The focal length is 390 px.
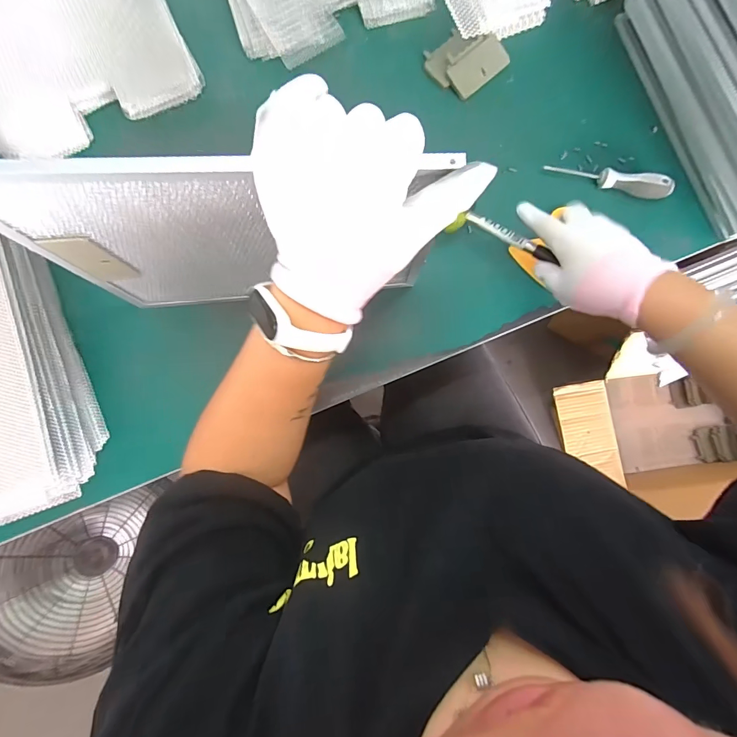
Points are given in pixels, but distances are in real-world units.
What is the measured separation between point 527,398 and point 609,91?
934 mm

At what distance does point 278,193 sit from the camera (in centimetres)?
23.3

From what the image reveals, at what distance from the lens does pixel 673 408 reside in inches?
40.22

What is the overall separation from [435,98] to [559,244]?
283mm

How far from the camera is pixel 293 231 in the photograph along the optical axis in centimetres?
24.8

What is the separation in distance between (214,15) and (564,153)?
1.609 feet

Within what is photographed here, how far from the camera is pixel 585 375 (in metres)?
1.225

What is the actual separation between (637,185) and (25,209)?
25.08 inches

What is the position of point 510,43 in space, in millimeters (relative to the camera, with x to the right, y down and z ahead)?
(192, -440, 529)

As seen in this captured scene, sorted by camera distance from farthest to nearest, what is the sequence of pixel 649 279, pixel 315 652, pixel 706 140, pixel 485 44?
pixel 485 44 → pixel 706 140 → pixel 649 279 → pixel 315 652

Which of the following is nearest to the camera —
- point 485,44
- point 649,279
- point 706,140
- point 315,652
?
point 315,652

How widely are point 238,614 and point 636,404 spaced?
3.739ft

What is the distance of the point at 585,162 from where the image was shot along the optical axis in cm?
51.3

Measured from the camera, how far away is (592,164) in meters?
0.511

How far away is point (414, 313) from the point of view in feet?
1.593

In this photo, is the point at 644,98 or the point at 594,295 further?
the point at 644,98

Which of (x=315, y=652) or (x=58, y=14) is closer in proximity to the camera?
(x=315, y=652)

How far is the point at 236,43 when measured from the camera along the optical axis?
0.513 meters

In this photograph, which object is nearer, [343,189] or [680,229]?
[343,189]

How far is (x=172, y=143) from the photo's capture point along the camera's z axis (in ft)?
1.724

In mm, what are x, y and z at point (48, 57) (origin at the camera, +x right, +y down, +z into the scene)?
(-403, -391, 492)

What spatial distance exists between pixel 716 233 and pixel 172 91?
28.46 inches

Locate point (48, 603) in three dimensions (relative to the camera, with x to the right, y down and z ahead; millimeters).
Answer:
(-659, 485, 805)
